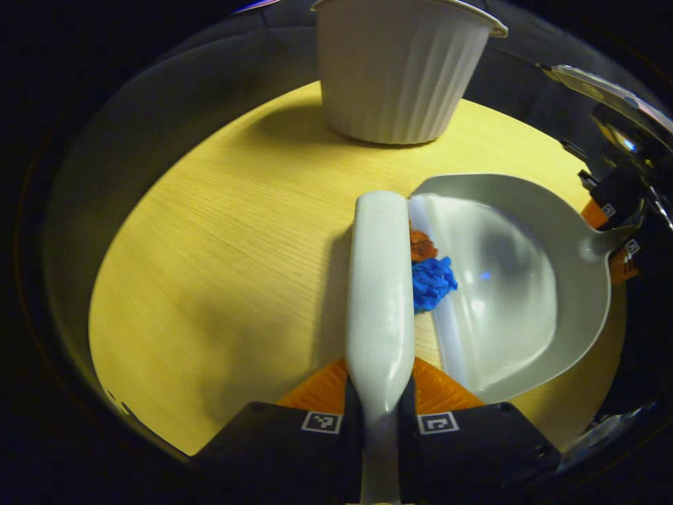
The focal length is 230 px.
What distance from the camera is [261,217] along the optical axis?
0.195 metres

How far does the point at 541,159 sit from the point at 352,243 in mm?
368

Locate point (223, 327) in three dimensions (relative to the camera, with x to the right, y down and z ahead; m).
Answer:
(-0.093, 0.065, 0.154)

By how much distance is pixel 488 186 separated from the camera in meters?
0.170

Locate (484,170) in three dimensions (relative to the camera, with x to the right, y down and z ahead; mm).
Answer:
(166, -111, 204)

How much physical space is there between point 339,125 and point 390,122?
0.069 m

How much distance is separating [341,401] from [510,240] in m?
0.202

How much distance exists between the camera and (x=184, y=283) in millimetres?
169

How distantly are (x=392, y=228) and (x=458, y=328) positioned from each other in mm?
97

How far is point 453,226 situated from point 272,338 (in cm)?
18.4

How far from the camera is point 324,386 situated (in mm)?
96

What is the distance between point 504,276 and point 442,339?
0.276 ft

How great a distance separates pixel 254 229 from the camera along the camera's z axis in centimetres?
19.0

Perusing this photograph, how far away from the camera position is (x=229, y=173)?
0.227m

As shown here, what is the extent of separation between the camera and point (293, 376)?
0.136m

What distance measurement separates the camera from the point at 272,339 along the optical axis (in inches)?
5.85

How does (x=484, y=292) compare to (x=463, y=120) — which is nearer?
(x=484, y=292)

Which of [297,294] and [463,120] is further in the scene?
[463,120]

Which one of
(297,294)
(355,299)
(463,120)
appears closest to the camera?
(355,299)

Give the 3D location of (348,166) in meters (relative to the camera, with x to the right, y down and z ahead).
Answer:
(0.009, -0.103, 0.222)

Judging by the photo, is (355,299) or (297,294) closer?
(355,299)

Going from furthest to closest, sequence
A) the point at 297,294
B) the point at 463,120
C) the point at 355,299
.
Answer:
the point at 463,120
the point at 297,294
the point at 355,299

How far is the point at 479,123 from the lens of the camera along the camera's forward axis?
0.265m
